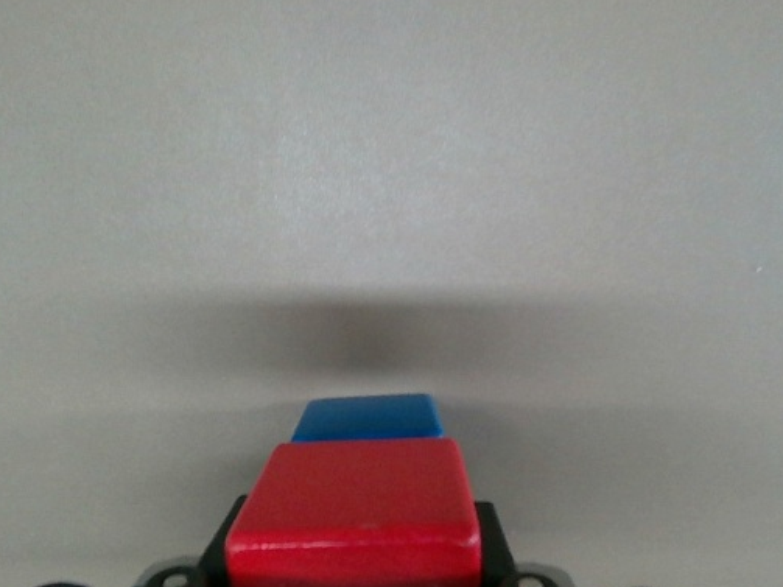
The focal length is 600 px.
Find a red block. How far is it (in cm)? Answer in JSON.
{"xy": [355, 551], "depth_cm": 11.8}
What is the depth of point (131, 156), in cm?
22.2
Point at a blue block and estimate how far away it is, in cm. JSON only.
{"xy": [371, 418], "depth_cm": 20.5}
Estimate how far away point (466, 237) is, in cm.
23.1
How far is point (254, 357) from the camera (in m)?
0.232
